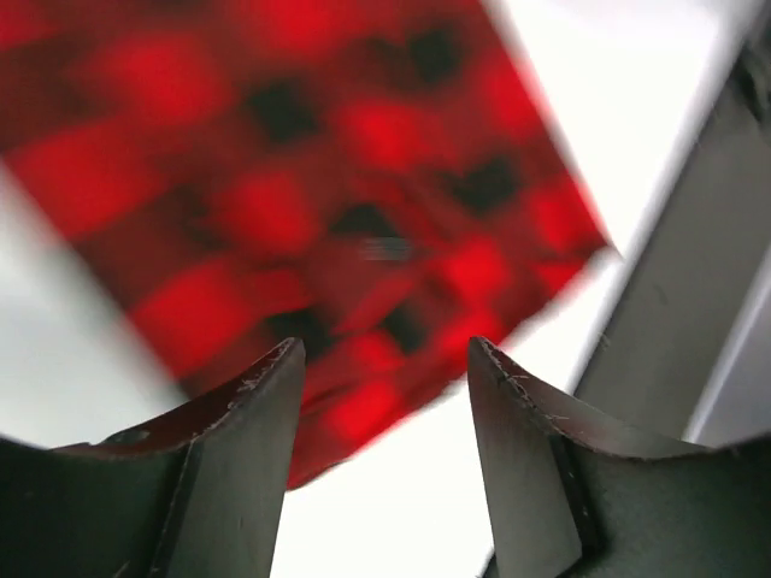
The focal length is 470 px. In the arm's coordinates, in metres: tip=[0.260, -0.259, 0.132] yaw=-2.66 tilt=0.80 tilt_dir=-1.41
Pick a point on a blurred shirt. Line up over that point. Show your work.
Blurred shirt: at (302, 181)
Going straight down, the gripper lands at: (325, 292)
Offset right in the picture ≈ -0.010 m
Offset up in the picture ≈ 0.058 m
Picture right, in the arm's axes = (cos(yaw), sin(yaw)) = (cos(-2.66), sin(-2.66)) = (-0.886, -0.463)
Picture up, in the arm's axes = (-sin(yaw), cos(yaw)) = (0.463, -0.886)
Move = offset right × picture right + offset up × picture up = -0.010 × (-0.886, -0.463) + 0.058 × (0.463, -0.886) = (0.036, -0.047) m
Goal = tip + move = (0.260, -0.259) + (0.036, -0.047) = (0.296, -0.306) m
Distance to move = √(0.036² + (-0.047)²) = 0.059 m
Already lined up (within 0.02 m)? 0.059 ≥ 0.02, so no
